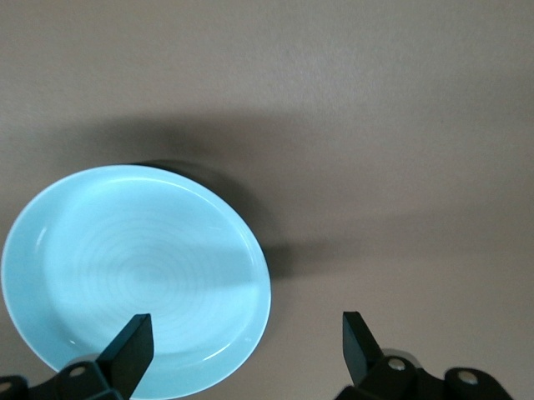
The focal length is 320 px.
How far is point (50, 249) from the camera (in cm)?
23.9
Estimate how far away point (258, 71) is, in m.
0.210
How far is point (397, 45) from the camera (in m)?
0.208
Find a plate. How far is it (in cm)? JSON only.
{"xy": [133, 270], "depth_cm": 24.5}
